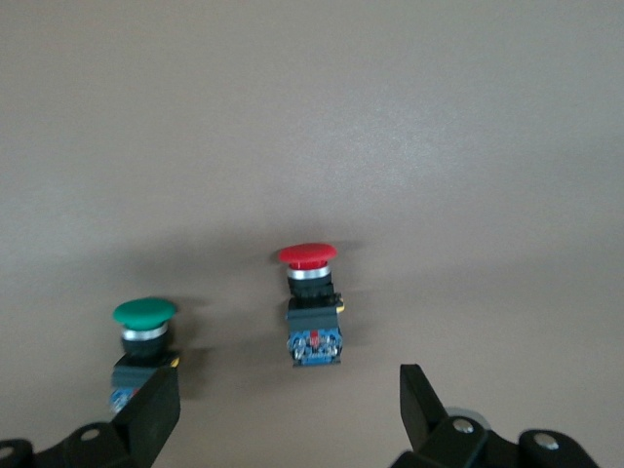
Query: Wiping the photo from its left edge toward its right edge, which gets reached sooner, the green-capped button @ (139, 314) or the red button @ (304, 255)?
(A) the green-capped button
(B) the red button
Result: (A)
Query: Would a hand coming straight in from the left edge of the frame pass the green-capped button @ (139, 314)'s horizontal position before reaching the red button @ (304, 255)'s?
(A) yes
(B) no
Result: (A)
